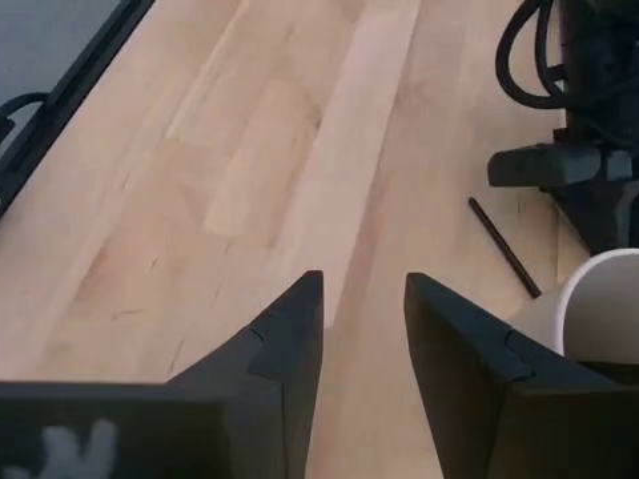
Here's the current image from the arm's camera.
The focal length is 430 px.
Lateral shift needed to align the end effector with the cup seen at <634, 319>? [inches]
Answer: right by 4.4 inches
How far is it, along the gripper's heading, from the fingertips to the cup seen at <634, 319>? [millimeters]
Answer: 54 millimeters
